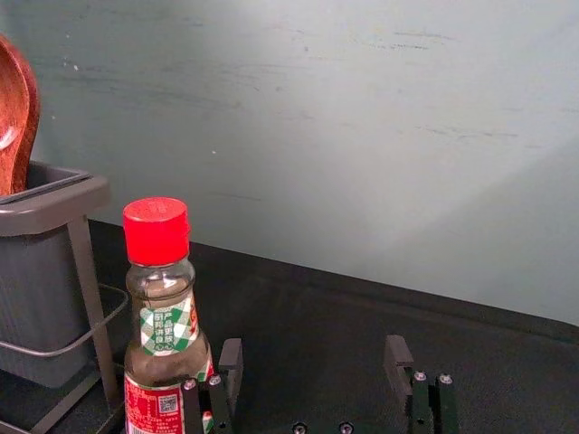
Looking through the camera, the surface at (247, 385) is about 273 millimeters away.
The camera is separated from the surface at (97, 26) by 701 millimeters.
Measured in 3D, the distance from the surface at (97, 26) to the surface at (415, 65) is 615 millimeters.
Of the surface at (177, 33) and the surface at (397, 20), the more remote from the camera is the surface at (177, 33).
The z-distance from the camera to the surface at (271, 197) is 743 millimeters.
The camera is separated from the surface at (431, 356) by 311 millimeters.
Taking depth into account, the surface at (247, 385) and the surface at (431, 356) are 163 millimeters apart.
